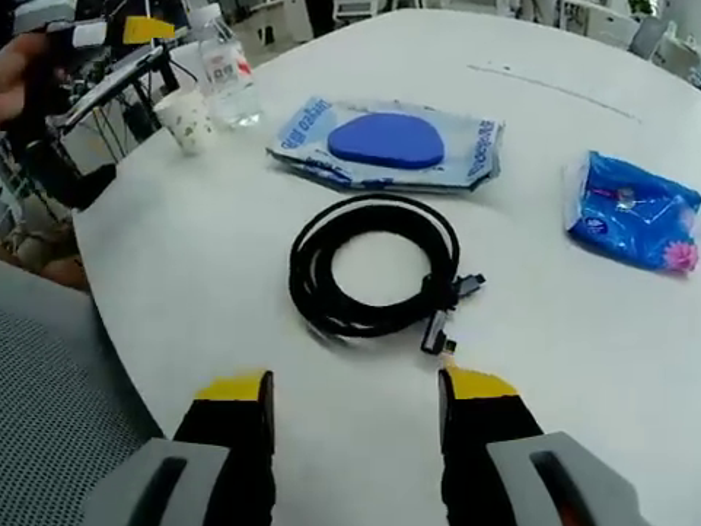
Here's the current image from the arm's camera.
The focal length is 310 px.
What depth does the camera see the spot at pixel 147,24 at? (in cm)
Approximately 16.4 centimetres
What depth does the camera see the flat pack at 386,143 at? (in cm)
Approximately 25.3 centimetres
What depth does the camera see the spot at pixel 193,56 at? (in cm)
Approximately 137.0 centimetres
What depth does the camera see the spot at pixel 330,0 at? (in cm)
Approximately 232.5 centimetres
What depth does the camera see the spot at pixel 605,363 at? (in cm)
Approximately 12.4 centimetres
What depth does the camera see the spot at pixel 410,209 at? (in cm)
Approximately 21.0 centimetres
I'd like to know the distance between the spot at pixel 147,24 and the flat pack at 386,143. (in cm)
Approximately 25.2 centimetres
